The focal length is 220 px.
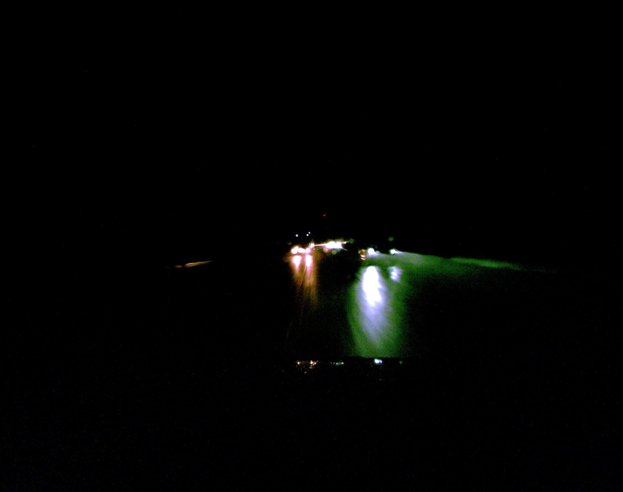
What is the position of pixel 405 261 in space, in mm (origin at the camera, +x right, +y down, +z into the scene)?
(8321, 1154, 19627)

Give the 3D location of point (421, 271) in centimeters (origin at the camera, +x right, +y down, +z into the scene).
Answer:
(620, 133, 1250)

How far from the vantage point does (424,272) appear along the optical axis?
12.5 m

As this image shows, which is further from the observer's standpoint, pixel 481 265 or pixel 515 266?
pixel 481 265

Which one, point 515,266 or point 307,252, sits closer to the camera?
point 515,266

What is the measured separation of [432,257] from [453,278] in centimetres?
567

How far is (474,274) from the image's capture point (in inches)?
435

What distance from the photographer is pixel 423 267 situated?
14615mm

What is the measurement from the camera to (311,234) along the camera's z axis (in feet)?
136

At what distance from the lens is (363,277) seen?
35.7ft

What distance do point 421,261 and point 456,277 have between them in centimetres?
640

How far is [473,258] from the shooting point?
11.4m

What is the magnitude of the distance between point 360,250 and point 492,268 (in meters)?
11.0

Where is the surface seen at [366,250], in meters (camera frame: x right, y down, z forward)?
(4.91, 0.21, 20.05)

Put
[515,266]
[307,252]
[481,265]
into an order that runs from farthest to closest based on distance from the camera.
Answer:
[307,252]
[481,265]
[515,266]

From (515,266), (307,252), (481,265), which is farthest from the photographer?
(307,252)

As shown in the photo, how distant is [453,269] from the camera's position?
41.7 feet

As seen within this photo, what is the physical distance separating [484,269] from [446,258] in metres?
3.21

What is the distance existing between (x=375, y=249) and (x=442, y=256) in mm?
6605

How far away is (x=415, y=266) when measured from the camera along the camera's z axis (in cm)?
1554

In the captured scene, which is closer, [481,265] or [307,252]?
[481,265]

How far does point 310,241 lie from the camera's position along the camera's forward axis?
38.0 metres

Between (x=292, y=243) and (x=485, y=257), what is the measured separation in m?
43.6
